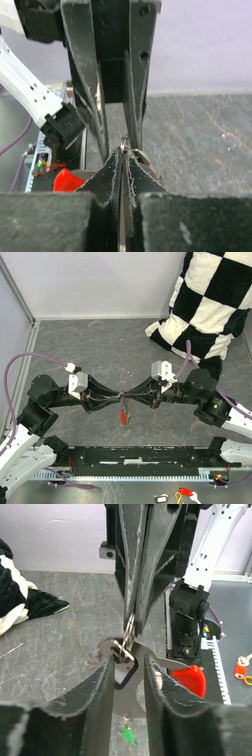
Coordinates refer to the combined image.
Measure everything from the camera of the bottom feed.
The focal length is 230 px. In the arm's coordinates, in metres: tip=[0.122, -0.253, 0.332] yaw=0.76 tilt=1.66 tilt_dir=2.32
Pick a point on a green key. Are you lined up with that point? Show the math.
Green key: pixel (127, 733)
Where the gripper would land if lowered straight down: (128, 659)
Error right in the image: about -0.012 m
Error up in the image: about 0.067 m, after correcting for the viewing angle (in raw pixels, the point is below the landing spot)
Image right, in the arm's axes = (cos(yaw), sin(yaw)) = (cos(0.76), sin(0.76)) = (0.725, 0.689)
Image up, in the arm's axes = (-sin(yaw), cos(yaw)) = (-0.689, 0.725)
Move = error right * image right + error up * image up = -0.012 * (0.725, 0.689) + 0.067 * (-0.689, 0.725) = (-0.055, 0.040) m
Goal = tip + move = (0.122, -0.253) + (-0.055, 0.040) = (0.067, -0.213) m
Distance to move = sqrt((-0.055)^2 + 0.040^2) = 0.068 m
Lined up (within 0.02 m)? 0.068 >= 0.02, so no
